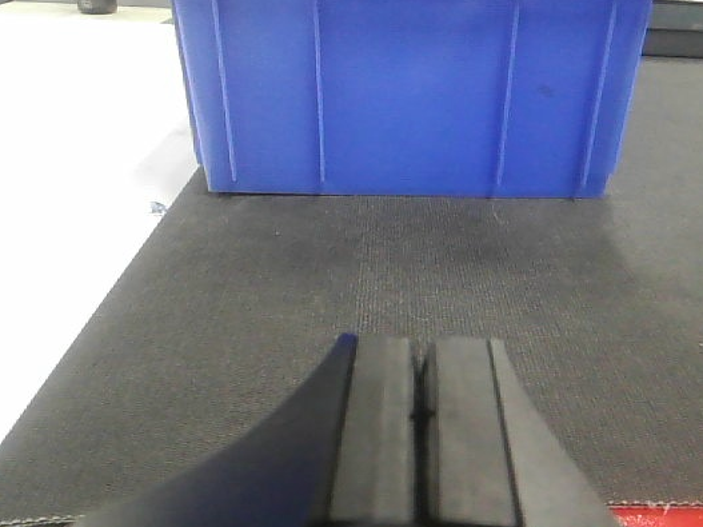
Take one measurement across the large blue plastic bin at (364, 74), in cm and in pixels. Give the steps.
Physical span ≈ 31.7 cm
Endpoints: (183, 74), (636, 74)
Span in pixels = 636 - 183 = 453 px
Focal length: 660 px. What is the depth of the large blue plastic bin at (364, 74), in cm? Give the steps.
Distance from the camera = focal length × physical span / span in pixels = 660 × 31.7 / 453 = 46.2 cm
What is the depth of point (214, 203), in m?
0.474
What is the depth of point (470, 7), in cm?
43.6
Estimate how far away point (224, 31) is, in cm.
43.3
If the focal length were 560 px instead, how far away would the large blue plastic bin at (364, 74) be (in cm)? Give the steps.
Distance from the camera = focal length × physical span / span in pixels = 560 × 31.7 / 453 = 39.2 cm
